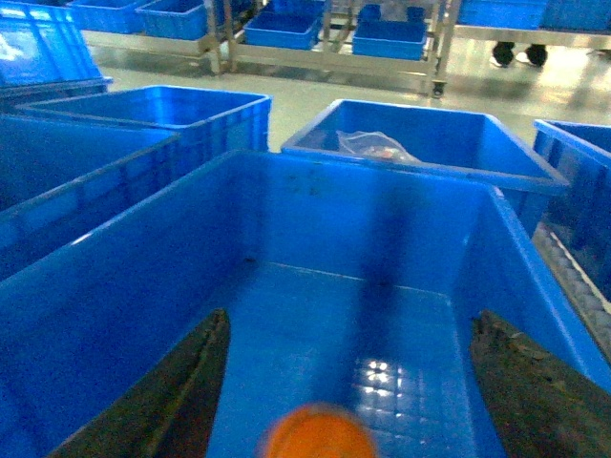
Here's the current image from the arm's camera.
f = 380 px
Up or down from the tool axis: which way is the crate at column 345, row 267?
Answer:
down
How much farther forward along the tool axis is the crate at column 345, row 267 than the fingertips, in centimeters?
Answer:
approximately 35.5 cm
